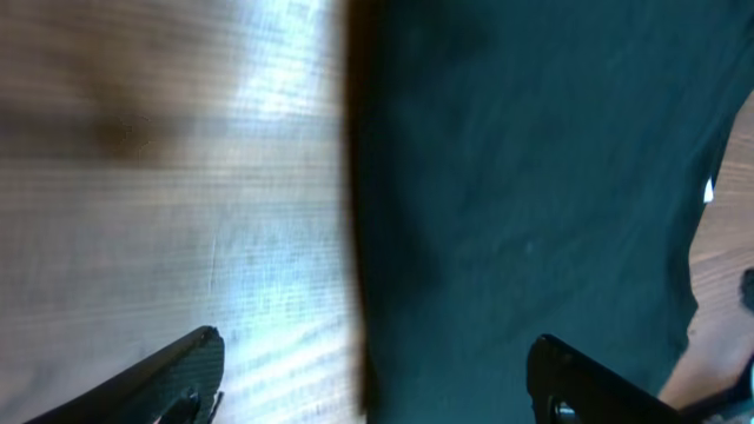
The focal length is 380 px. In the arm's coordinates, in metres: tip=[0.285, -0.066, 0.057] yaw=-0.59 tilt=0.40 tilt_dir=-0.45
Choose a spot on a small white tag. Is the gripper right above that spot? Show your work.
Small white tag: pixel (708, 187)
Going straight down, the gripper lands at: (309, 233)
Error right in the picture: about 0.275 m
Error up in the picture: about -0.014 m, ignoring height (the point only appears above the landing spot because of the viewpoint)
Picture right, in the arm's axes = (cos(yaw), sin(yaw)) = (cos(-0.59), sin(-0.59)) = (0.831, -0.556)
Picture up, in the arm's axes = (-sin(yaw), cos(yaw)) = (0.556, 0.831)
Move = error right * picture right + error up * picture up = 0.275 * (0.831, -0.556) + (-0.014) * (0.556, 0.831) = (0.221, -0.165) m
Target = tip + move = (0.285, -0.066) + (0.221, -0.165) = (0.506, -0.231) m
Distance to move = sqrt(0.221^2 + (-0.165)^2) = 0.276 m
Lined up (within 0.02 m)? 0.276 >= 0.02, so no
